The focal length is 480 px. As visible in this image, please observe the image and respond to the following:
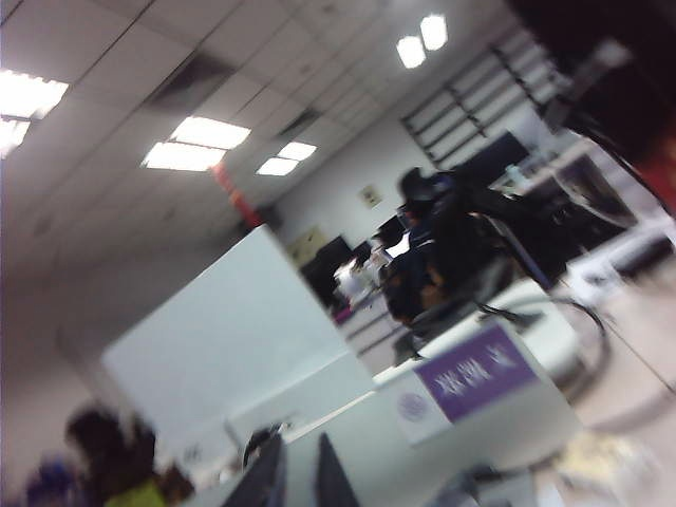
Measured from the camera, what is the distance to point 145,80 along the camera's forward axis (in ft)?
10.938

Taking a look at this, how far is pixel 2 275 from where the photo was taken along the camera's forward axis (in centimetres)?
432.7

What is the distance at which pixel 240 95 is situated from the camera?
4.223m

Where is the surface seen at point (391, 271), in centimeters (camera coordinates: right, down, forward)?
(31.8, 13.5, 323.1)

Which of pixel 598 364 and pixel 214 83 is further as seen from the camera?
pixel 214 83

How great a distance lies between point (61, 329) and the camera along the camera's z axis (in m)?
4.833

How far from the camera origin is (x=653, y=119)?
0.681 m

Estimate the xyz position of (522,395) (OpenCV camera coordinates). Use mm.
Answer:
(213, 172, 577)

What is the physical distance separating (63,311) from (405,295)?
373.0 cm

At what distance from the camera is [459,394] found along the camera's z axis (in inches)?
23.33

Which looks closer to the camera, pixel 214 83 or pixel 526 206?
pixel 526 206

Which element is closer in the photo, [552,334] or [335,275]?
[552,334]

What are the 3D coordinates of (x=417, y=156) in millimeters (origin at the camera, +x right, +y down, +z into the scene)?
(956, -1234, 6234)

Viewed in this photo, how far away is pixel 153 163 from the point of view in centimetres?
425.7

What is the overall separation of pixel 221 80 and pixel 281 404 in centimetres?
354.9

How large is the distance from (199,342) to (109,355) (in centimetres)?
25.4

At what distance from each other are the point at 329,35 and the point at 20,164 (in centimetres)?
264.5

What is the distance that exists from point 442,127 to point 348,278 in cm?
302.1

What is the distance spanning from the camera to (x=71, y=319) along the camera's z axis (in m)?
4.966

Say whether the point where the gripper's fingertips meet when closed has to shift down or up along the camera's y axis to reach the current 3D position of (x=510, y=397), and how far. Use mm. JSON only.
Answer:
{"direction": "down", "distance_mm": 138}

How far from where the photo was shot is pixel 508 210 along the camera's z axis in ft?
10.924

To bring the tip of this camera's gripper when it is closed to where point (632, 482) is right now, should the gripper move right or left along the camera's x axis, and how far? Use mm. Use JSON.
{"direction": "right", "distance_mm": 275}

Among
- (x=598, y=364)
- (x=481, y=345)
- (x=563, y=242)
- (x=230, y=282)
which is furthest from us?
(x=563, y=242)

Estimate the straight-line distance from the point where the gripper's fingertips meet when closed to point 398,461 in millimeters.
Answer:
592

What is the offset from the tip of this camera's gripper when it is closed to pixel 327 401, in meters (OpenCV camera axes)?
(-0.018, 0.211, 0.700)

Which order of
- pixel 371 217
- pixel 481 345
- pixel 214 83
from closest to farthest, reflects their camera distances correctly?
pixel 481 345
pixel 214 83
pixel 371 217

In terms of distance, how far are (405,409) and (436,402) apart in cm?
4.2
